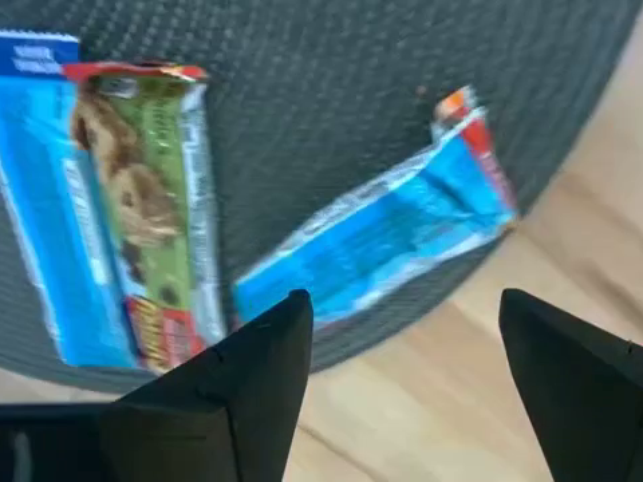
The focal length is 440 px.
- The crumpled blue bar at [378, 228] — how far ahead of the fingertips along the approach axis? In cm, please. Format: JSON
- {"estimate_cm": 3}
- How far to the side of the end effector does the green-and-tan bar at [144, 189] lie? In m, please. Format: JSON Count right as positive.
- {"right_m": -0.08}
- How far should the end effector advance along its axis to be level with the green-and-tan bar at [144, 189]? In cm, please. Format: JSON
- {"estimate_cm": 4}
